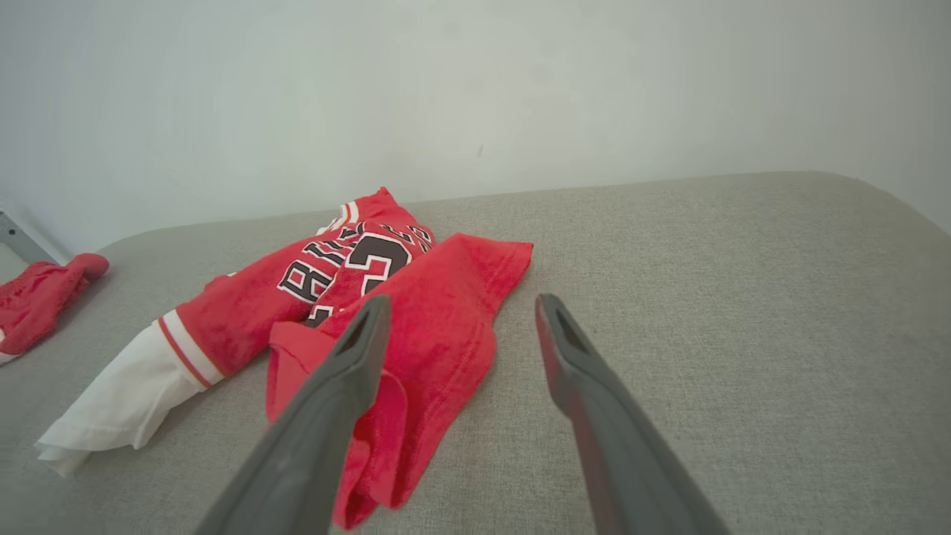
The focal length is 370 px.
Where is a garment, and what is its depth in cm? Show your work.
Position in the image: (206, 339)
Opposite edges: (200, 294), (247, 362)
Apparent span = √((247 − 200)² + (362 − 294)²) = 83 px
True span ≈ 5.6 cm
Distance = focal length × true span ÷ apparent span = 370 × 5.6 ÷ 83 = 25.0 cm
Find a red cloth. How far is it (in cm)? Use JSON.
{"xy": [447, 292], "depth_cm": 22.6}
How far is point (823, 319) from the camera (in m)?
0.221
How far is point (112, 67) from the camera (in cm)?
52.9
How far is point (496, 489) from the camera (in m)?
0.181
